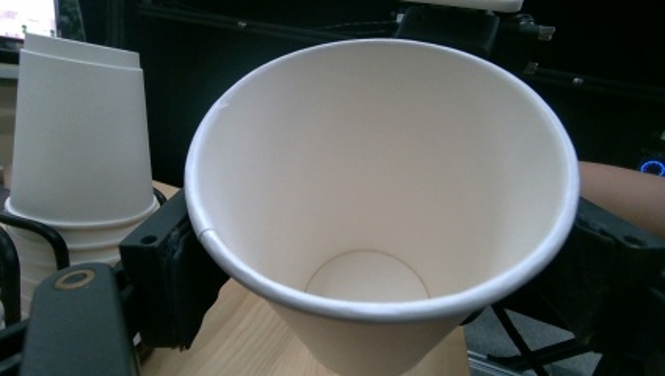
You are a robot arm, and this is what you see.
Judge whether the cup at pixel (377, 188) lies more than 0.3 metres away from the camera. No
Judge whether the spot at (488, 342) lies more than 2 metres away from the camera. No
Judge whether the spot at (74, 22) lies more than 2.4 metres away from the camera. No
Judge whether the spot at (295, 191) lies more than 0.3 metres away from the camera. No
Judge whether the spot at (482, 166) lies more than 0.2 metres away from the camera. No
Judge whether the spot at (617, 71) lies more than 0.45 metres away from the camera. Yes
